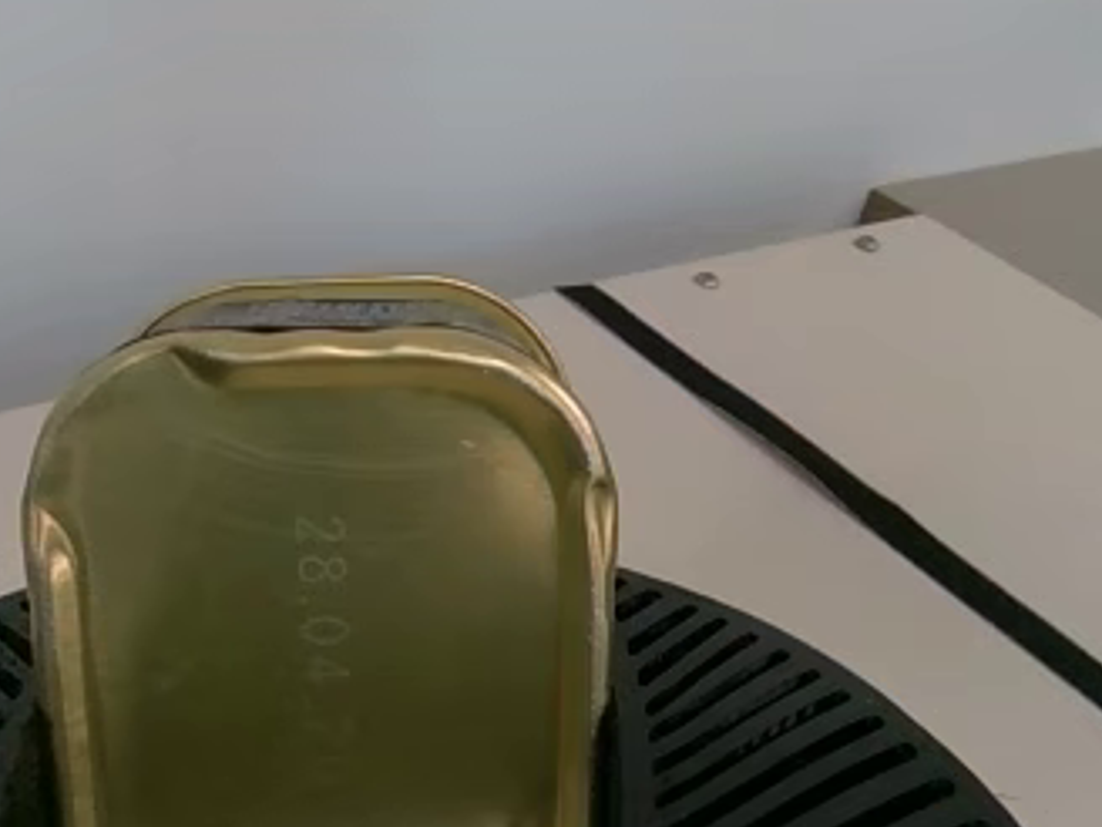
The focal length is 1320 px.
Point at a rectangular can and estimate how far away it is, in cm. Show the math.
Location: (320, 509)
Edge pixels: (58, 784), (589, 784)
Size in pixels = 589 - 58 = 531 px
Physical size ≈ 4.4 cm
Distance from the camera = focal length * physical size / size in pixels = 1320 * 4.4 / 531 = 10.9 cm
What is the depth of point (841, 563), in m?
0.54
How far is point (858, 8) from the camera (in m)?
0.76
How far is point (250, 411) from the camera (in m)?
0.10
